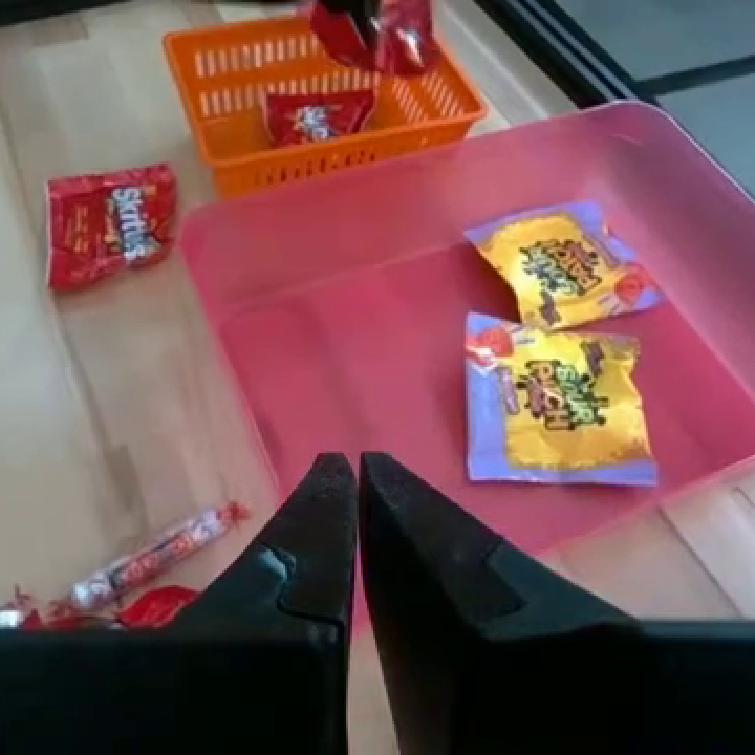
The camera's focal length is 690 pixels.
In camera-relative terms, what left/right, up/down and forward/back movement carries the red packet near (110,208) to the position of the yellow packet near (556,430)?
right 0.219 m, then down 0.116 m, then back 0.068 m
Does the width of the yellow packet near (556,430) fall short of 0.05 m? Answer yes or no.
no
